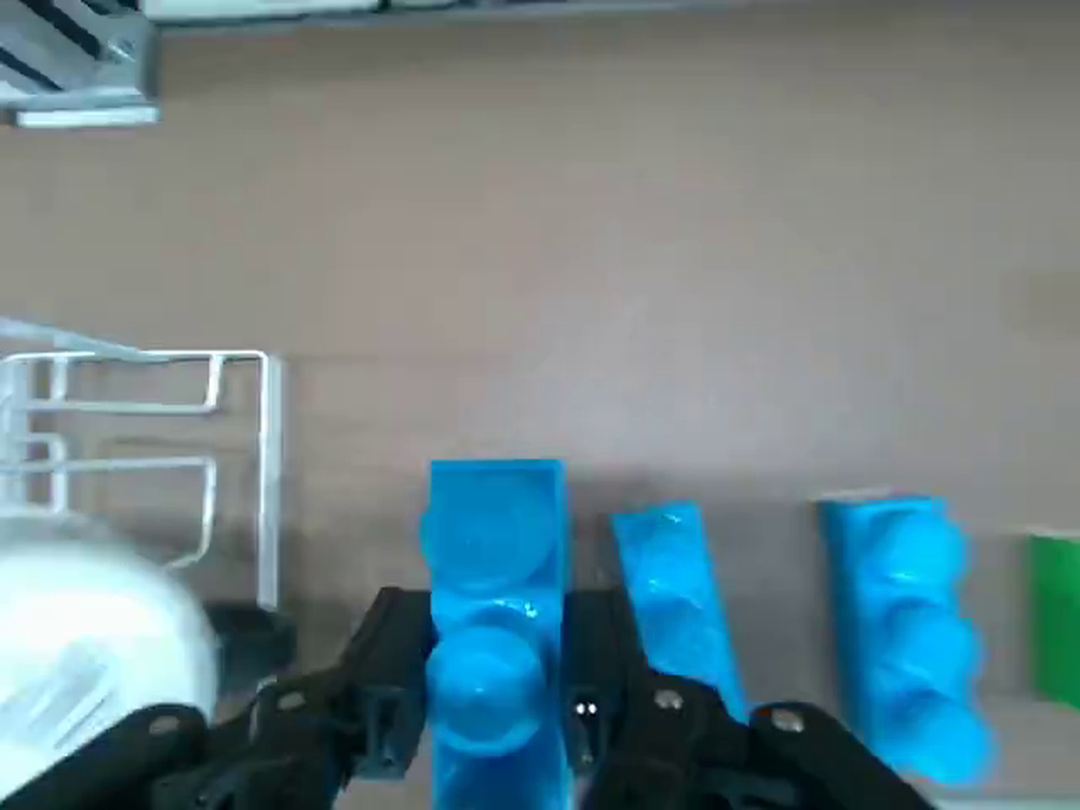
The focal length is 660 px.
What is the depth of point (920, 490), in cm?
27.7
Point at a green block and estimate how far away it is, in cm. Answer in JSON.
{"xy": [1055, 552], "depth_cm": 26.2}
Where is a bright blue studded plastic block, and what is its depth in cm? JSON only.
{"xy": [908, 650], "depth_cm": 22.2}
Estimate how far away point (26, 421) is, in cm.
31.1
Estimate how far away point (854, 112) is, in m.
0.29
